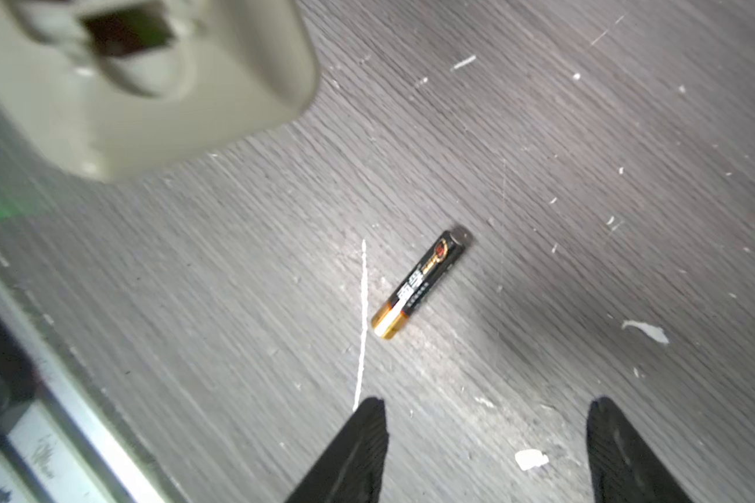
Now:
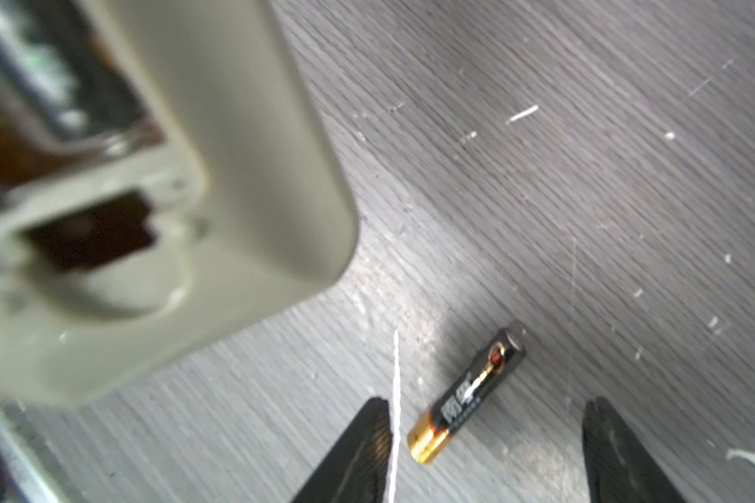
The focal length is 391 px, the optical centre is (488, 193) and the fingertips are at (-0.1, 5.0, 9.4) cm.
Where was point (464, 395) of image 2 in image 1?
[416, 280]
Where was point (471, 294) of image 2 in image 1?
[423, 207]
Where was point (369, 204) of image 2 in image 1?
[342, 139]
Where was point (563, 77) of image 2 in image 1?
[495, 33]
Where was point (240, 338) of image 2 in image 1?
[235, 250]
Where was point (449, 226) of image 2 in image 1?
[406, 153]
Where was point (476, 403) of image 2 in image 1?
[425, 286]
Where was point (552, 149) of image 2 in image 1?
[487, 90]
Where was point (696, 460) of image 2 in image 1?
[598, 331]
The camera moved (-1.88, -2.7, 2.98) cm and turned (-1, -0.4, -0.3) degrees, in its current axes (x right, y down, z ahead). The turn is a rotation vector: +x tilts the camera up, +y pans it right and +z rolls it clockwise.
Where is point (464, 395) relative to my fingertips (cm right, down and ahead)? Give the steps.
In image 1: (416, 280)
Lens distortion: small
Corrected for the turn = (416, 280) rotated by (1, 0.4, 0.3) degrees = (419, 272)
Shift in y = 272 - 395 = -123 px
Pixels from centre = 272 - 193 = 79 px
Depth = (focal length * move down - pixels from centre * move ahead) / shift = (391 * (-2.7) - 79 * 2.98) / (-123) = (-1055.7 - 235.42) / (-123) = -1291.12 / (-123) = 10.5 cm
Right of the camera ~ -0.6 cm
Down from the camera ~ 5.1 cm
From the fingertips = (right, down, depth) - fingertips = (-0.6, 5.1, 10.5) - (-0.1, 5.0, 9.4) = (-0.5, 0.1, 1.1) cm
Between the fingers? maybe
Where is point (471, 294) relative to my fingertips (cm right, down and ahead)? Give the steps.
In image 1: (423, 207)
Lens distortion: small
Corrected for the turn = (423, 207) rotated by (1, 0.4, 0.3) degrees = (426, 200)
Shift in y = 200 - 294 = -94 px
Pixels from centre = 200 - 193 = 7 px
Depth = (focal length * move down - pixels from centre * move ahead) / shift = (391 * (-2.7) - 7 * 2.98) / (-94) = (-1055.7 - 20.86) / (-94) = -1076.56 / (-94) = 11.5 cm
Right of the camera ~ -0.5 cm
Down from the camera ~ 2.8 cm
From the fingertips = (right, down, depth) - fingertips = (-0.5, 2.8, 11.5) - (-0.1, 5.0, 9.4) = (-0.4, -2.2, 2.1) cm
Between the fingers? no
